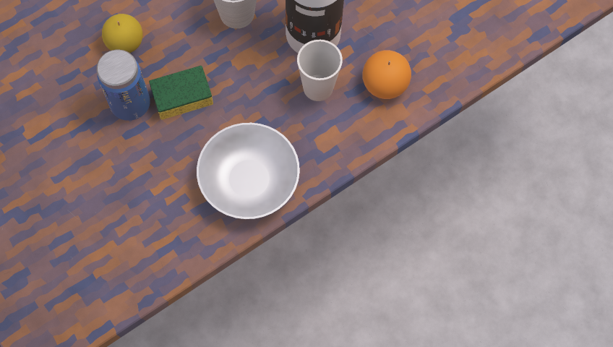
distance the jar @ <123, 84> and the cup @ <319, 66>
1.0 ft.
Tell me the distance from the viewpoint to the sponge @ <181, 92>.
4.8 ft.
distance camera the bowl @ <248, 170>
4.8 ft.
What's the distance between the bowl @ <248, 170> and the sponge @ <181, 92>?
0.5 ft.
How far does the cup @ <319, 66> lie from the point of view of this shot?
4.9 ft.
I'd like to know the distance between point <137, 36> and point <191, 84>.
0.4 ft.
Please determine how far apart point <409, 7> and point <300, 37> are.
0.7 ft.
